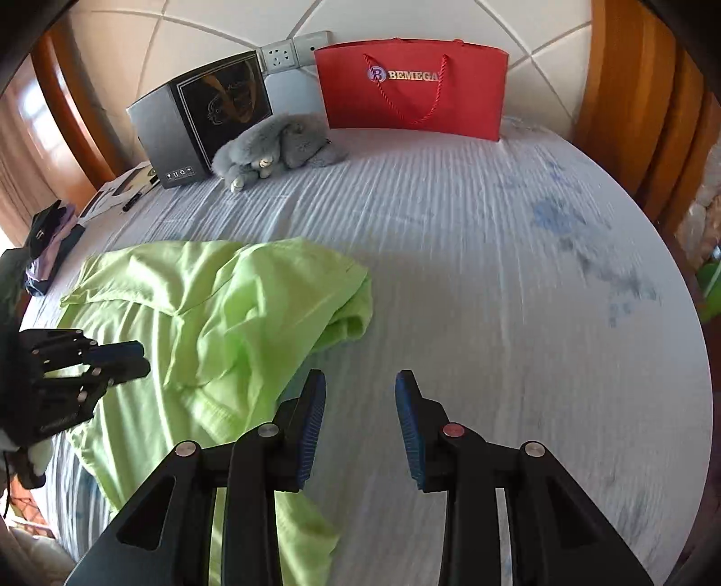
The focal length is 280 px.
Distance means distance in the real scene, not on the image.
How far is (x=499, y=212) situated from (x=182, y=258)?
1.119 feet

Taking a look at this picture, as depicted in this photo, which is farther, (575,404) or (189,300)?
(189,300)

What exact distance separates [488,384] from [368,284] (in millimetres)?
107

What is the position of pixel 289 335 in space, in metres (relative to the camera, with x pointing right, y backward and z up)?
(-0.043, -0.170, -0.018)

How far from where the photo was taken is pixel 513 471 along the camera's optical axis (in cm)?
6.3

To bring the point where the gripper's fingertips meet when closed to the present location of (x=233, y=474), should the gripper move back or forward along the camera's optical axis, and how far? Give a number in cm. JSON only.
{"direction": "back", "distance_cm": 7.2}

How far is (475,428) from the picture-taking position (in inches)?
5.96

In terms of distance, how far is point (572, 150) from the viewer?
12.25 inches

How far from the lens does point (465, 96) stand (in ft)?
0.913

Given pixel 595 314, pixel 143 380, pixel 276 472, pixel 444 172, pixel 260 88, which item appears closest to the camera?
pixel 276 472

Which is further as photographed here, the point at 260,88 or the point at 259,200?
the point at 260,88

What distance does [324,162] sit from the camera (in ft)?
1.041

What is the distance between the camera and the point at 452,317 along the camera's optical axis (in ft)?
0.635

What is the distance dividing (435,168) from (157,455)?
40.6 centimetres

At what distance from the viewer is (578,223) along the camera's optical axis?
0.225 m

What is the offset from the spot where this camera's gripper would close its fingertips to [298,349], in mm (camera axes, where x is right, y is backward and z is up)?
(-38, -39, 10)

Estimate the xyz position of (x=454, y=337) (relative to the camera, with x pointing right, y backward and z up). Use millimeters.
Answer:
(68, -185, -21)

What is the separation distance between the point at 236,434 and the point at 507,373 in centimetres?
18.3

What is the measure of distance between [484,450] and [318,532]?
0.120 meters

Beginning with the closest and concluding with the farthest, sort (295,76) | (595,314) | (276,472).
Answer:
(276,472)
(595,314)
(295,76)

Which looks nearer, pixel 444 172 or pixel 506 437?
pixel 506 437

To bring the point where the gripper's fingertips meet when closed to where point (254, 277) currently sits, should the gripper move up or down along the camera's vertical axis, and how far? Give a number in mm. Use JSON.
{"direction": "up", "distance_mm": 57}

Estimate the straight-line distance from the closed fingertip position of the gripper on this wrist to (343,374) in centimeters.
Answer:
5.6

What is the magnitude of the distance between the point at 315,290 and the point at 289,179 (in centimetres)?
20.9

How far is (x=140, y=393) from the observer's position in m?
0.190

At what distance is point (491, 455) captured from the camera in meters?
0.070

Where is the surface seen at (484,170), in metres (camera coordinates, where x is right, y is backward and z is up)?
(0.154, -0.285, 0.166)
